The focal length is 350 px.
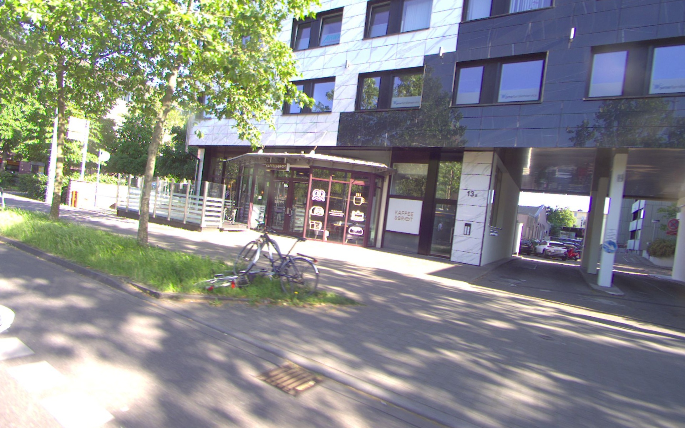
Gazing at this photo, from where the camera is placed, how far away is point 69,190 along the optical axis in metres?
21.1

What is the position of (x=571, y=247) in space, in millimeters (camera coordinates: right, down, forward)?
(23679, 2413, 36632)

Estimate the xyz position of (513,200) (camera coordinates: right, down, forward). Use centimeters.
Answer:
(963, -127, 2002)

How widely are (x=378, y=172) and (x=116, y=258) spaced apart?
34.5 feet

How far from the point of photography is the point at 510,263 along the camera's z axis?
18.1 meters

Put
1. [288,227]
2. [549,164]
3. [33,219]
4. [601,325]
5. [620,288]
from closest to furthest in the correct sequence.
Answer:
[601,325]
[33,219]
[620,288]
[549,164]
[288,227]

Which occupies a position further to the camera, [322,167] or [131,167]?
[131,167]

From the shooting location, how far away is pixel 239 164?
62.2 ft

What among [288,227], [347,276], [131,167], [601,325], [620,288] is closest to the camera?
[601,325]

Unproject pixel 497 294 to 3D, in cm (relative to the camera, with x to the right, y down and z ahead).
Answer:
(365, 163, 838)

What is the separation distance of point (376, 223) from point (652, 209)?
4890 cm

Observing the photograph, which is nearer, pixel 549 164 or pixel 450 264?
pixel 450 264

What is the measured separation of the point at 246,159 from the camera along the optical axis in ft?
55.0

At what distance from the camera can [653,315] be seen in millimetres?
8077

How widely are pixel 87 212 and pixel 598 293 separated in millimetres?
23415

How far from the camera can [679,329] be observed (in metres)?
7.01

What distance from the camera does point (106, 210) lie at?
2147 cm

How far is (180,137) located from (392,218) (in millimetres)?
27150

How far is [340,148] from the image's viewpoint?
54.8 feet

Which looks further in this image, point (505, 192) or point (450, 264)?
point (505, 192)

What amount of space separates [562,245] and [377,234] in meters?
23.5

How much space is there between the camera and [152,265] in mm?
6360

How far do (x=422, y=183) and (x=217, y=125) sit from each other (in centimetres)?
1176
